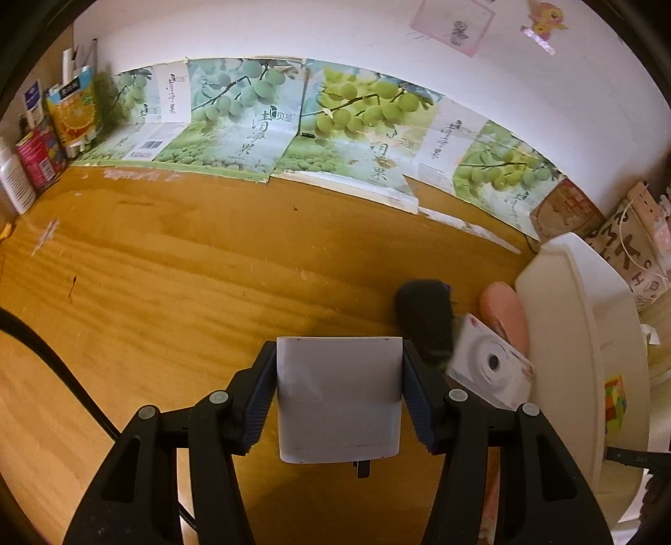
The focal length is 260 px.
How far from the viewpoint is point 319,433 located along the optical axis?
0.084 m

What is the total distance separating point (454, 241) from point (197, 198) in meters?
0.250

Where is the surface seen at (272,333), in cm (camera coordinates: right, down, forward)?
(-4.1, 3.4, 16.0)

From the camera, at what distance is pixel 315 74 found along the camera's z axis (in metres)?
0.213

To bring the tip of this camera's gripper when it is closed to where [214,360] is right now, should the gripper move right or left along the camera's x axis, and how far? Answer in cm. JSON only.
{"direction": "left", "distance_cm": 7.5}

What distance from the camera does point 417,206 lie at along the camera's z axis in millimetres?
248

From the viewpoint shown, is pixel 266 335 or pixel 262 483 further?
pixel 266 335

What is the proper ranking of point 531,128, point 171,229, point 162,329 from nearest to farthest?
point 162,329 < point 171,229 < point 531,128

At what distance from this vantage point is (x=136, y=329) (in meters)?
0.136

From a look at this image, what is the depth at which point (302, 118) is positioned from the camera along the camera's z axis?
262 millimetres

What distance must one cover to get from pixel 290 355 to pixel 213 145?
26.7 centimetres

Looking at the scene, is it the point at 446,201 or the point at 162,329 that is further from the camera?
the point at 446,201

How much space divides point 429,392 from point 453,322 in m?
0.104

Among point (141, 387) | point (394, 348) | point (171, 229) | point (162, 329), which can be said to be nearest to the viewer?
point (394, 348)

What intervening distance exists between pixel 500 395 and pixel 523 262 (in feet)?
0.631

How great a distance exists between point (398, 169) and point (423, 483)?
310mm

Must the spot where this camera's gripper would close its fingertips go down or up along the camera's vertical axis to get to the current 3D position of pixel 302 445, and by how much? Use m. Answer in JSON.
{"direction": "down", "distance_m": 0.027}

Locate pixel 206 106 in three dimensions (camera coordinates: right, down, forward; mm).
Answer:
(-166, -224, 245)

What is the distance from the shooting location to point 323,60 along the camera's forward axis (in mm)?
198

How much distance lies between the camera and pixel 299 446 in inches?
3.23

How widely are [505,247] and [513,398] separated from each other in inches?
7.46

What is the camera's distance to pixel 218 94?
0.232 metres

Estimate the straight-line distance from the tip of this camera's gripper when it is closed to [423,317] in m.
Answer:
0.067

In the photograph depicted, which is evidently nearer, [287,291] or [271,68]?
[287,291]

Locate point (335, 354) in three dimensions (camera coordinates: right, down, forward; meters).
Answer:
(0.000, 0.028, 0.094)

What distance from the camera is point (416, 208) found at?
24.8 centimetres

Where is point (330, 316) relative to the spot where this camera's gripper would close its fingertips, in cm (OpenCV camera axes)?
(-0.3, -1.0, 4.3)
